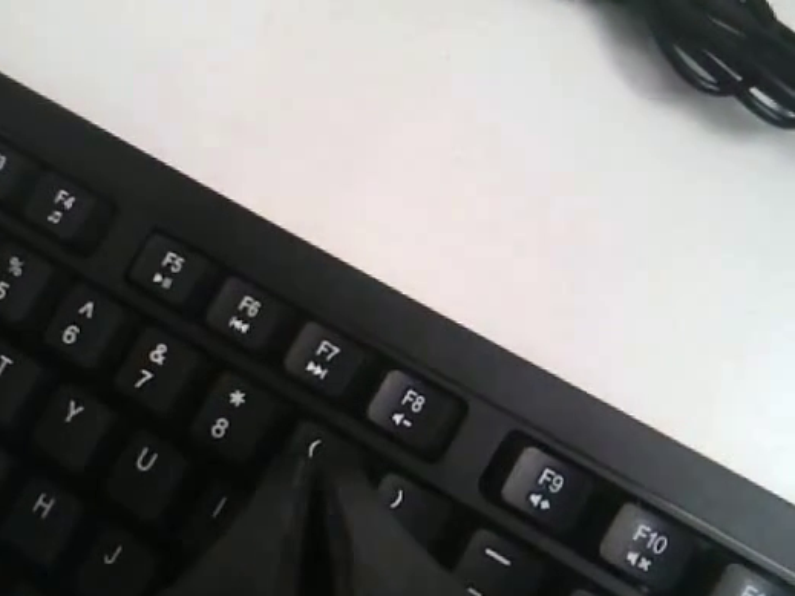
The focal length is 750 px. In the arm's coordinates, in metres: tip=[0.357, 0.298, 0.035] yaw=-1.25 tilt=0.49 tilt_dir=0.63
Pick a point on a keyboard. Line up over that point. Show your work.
Keyboard: pixel (71, 351)
Spot straight below the gripper: (330, 528)
Offset right in the image ≈ -0.055 m
Offset up in the image ≈ 0.034 m
Image right, in the arm's axes = (cos(yaw), sin(yaw)) = (cos(-1.25), sin(-1.25)) = (0.315, -0.949)
Image up, in the arm's axes = (-sin(yaw), cos(yaw)) = (0.949, 0.315)
Move = offset right × image right + offset up × image up = -0.055 × (0.315, -0.949) + 0.034 × (0.949, 0.315) = (0.015, 0.063) m
Goal = tip + move = (0.357, 0.298) + (0.015, 0.063) = (0.372, 0.361) m
Length of the move = √(0.015² + 0.063²) = 0.065 m
Already lined up (within 0.02 m)? 0.065 ≥ 0.02, so no
